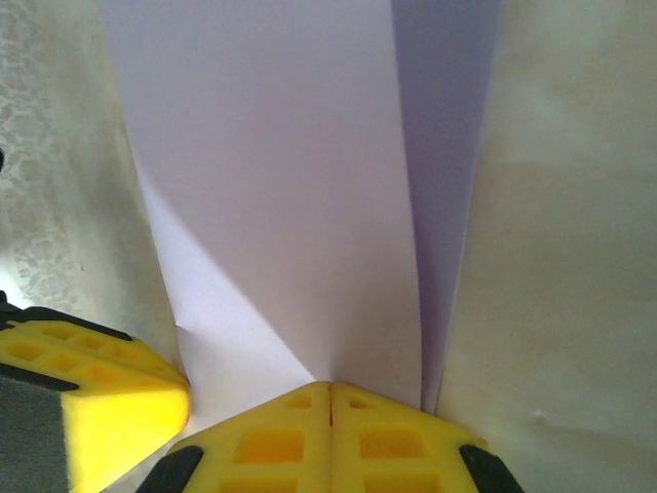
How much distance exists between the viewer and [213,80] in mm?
100

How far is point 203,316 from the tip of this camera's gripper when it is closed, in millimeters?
56

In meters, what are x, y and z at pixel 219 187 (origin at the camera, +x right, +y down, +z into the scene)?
(-0.029, -0.017, 0.108)

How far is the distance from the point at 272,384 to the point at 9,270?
1.572ft

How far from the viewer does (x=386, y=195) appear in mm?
72

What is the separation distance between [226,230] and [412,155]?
6.0 cm

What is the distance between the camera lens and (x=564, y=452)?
2.36 inches

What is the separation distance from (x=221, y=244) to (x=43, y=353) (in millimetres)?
71

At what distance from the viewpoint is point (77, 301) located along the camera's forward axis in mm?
245

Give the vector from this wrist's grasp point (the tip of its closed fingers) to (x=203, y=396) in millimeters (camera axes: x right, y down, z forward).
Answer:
(-44, 16, 47)

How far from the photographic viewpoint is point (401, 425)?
7.1 cm

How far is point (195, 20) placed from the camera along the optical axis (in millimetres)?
99

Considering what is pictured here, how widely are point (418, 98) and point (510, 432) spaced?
0.184ft

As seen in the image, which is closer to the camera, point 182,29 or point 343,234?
point 343,234

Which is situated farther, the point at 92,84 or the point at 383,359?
the point at 92,84

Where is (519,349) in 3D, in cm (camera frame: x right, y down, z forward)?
(2.9, 1.5, 6.2)

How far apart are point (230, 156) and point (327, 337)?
51 mm

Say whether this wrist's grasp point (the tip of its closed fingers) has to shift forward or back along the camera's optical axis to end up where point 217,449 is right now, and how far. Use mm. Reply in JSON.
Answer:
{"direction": "back", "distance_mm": 30}

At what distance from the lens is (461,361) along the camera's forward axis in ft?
0.227

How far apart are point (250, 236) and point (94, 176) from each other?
121 millimetres

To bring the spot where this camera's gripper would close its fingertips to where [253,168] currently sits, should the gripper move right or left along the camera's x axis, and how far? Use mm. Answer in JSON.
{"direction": "left", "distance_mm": 18}

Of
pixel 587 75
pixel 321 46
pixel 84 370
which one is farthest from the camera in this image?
pixel 84 370

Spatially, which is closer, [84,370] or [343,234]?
[343,234]

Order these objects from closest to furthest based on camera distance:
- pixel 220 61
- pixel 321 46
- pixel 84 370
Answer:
pixel 321 46 → pixel 220 61 → pixel 84 370

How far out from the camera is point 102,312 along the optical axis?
0.701 ft

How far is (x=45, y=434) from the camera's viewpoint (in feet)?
0.367

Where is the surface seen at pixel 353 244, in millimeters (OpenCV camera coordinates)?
(5, -1, 79)
